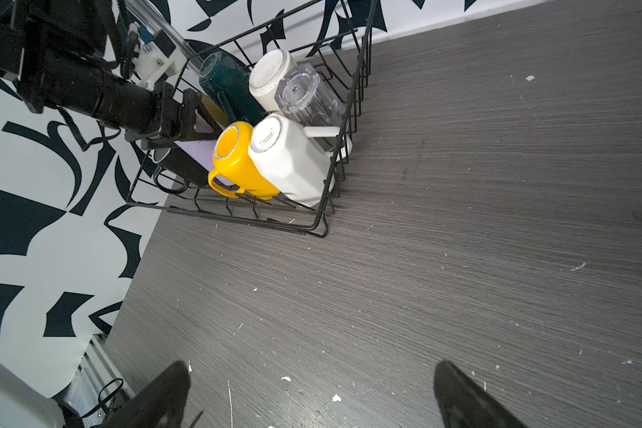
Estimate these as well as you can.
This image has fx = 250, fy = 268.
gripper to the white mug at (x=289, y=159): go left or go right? left
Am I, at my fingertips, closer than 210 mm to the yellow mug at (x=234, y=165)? no
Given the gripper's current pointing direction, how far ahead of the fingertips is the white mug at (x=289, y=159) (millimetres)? about 226 mm
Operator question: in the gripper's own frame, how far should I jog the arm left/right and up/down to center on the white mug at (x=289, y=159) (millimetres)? left 32 mm / up 25 mm
